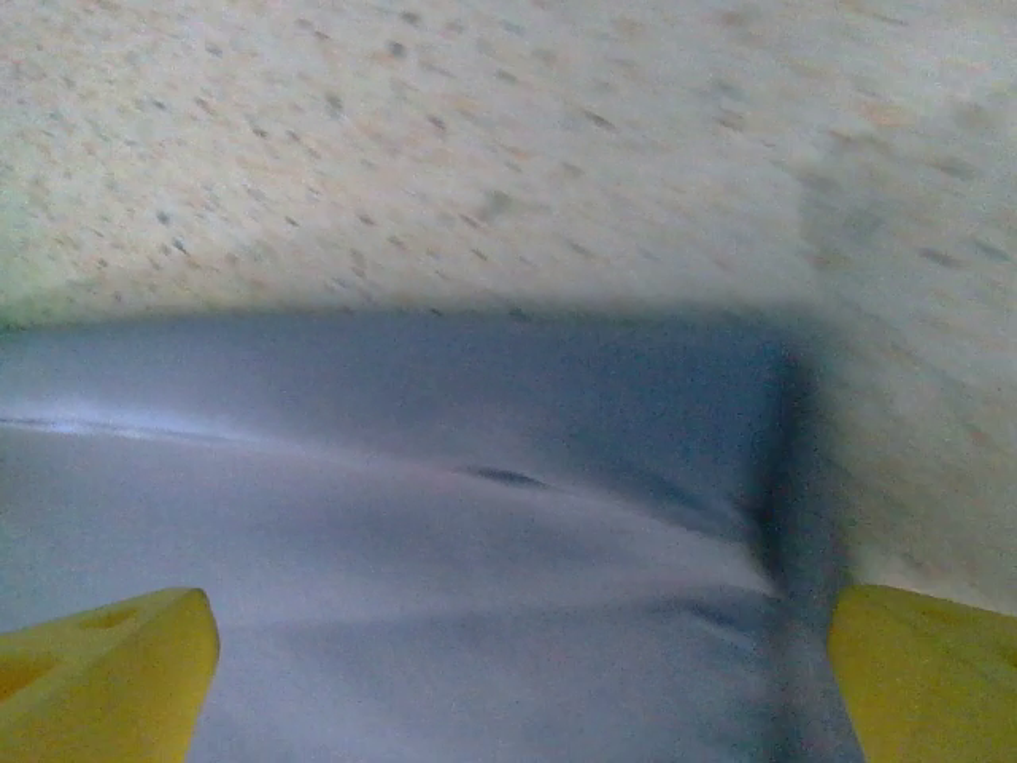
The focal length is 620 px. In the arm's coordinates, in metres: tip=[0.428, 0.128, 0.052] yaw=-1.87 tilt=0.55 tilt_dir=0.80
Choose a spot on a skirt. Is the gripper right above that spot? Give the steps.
Skirt: pixel (445, 509)
Going straight down, the gripper lands at: (607, 525)
Error right in the picture ≈ -0.041 m
Error up in the picture ≈ -0.005 m (measured in the arm's xy plane; from this camera angle, the point appears above the landing spot)
Picture right, in the arm's axes = (cos(yaw), sin(yaw)) = (cos(-1.87), sin(-1.87)) = (-0.295, -0.956)
Picture up, in the arm's axes = (-sin(yaw), cos(yaw)) = (0.956, -0.295)
Move = error right × picture right + error up × picture up = -0.041 × (-0.295, -0.956) + (-0.005) × (0.956, -0.295) = (0.007, 0.041) m
New position = tip + move = (0.428, 0.128) + (0.007, 0.041) = (0.435, 0.169) m
Distance to move = √(0.007² + 0.041²) = 0.042 m
Lined up (within 0.02 m)? 0.042 ≥ 0.02, so no
